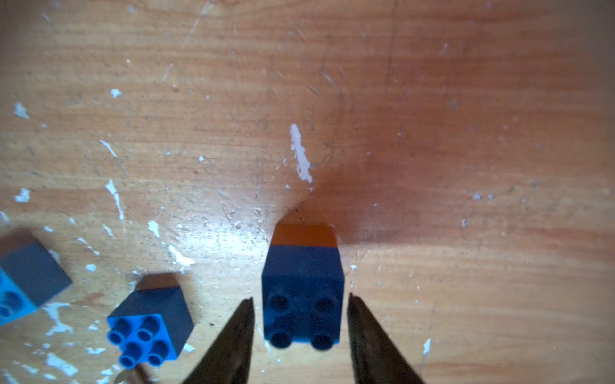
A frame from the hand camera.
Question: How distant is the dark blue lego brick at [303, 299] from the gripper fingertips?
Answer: 0.6 inches.

